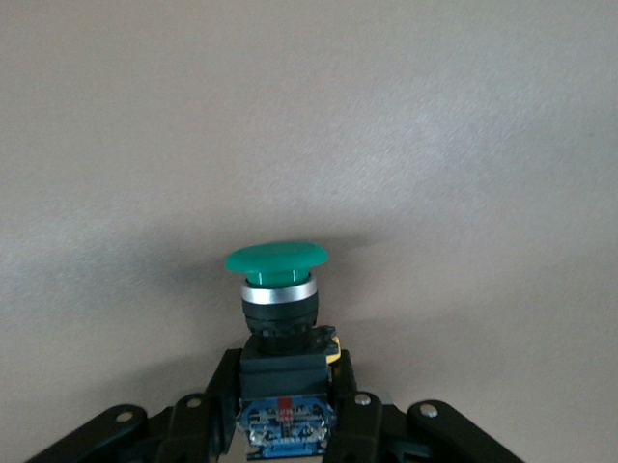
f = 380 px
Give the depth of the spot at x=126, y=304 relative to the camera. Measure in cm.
approximately 16.3 centimetres

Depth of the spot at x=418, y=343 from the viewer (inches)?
approximately 6.3 inches

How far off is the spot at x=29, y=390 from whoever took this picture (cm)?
approximately 16.8 centimetres

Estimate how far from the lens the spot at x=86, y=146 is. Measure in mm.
approximately 157 millimetres

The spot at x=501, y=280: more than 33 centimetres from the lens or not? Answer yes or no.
no

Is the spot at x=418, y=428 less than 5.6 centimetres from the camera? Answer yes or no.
no

